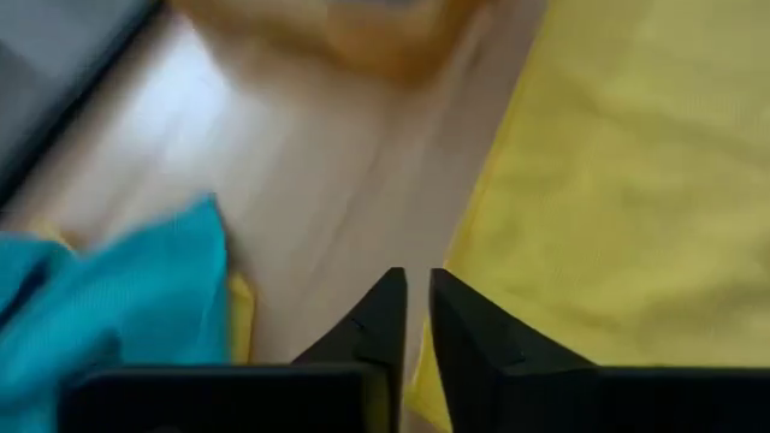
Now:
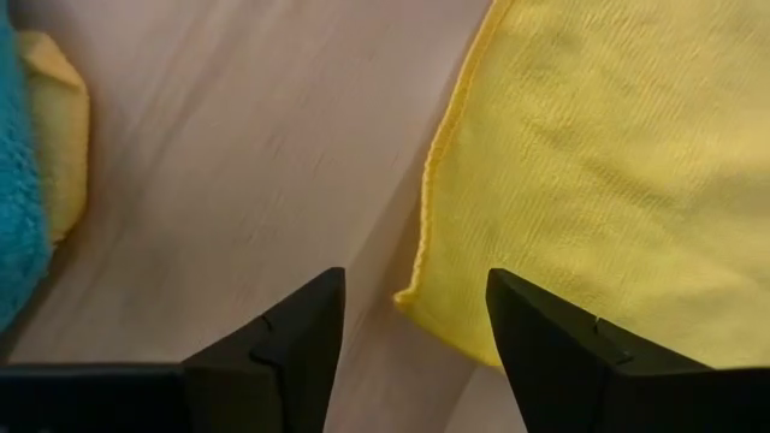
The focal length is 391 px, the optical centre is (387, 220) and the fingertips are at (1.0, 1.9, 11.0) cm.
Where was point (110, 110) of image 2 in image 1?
[263, 308]
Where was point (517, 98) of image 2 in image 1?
[489, 268]
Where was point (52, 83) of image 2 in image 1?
[239, 298]
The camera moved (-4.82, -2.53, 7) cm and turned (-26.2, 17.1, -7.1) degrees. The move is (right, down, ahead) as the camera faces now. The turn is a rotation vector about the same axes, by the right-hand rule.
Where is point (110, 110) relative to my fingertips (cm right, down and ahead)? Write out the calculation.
Same point in image 1: (263, 308)
Lens distortion: small, but the parallax is too slight for a reliable depth
Depth by eye ≈ 11.4 cm
Right of the camera ≈ -8.2 cm
Down from the camera ≈ -3.3 cm
From the fingertips = (right, down, depth) − fingertips = (-8.2, -3.3, 11.4) − (1.0, 1.9, 11.0) = (-9.2, -5.2, 0.4) cm
Would the fingertips close on that exact spot? no
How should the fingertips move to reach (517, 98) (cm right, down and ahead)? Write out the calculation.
Same point in image 1: (489, 268)
Lens distortion: small
Without the rotation = (489, 268) rotated by (26.2, -17.1, 7.1) degrees = (375, 90)
Parallax in x = 375 − 517 = -142 px
Pixels from centre = 375 − 387 = -12 px
Depth = (focal length × move right − pixels from centre × move ahead) / parallax = (391 × (-4.82) − (-12) × 7) / (-142) = (-1884.62 − (-84)) / (-142) = -1800.62 / (-142) = 12.7 cm
Right of the camera = (x − centre x) × depth / focal length = (517 − 387) × 12.7 / 391 = 4.2 cm
Down from the camera = (y − centre y) × depth / focal length = (98 − 220) × 12.7 / 391 = -4.0 cm
From the fingertips = (right, down, depth) − fingertips = (4.2, -4.0, 12.7) − (1.0, 1.9, 11.0) = (3.2, -5.9, 1.7) cm
Would the fingertips close on that exact spot? no
